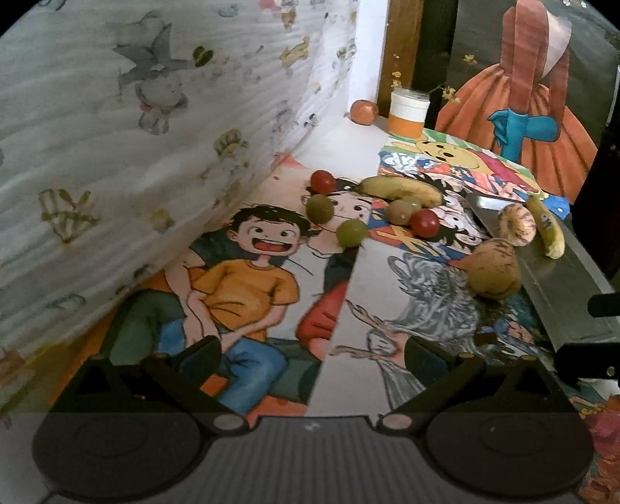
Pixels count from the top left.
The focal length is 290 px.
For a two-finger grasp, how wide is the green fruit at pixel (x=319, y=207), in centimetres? 2.7 cm
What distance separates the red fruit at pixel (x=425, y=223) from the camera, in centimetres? 27.0 cm
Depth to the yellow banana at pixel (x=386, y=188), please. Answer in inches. 12.8 in
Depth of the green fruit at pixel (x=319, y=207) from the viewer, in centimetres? 27.7 cm
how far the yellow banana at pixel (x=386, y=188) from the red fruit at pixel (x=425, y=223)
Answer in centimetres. 7.8 cm
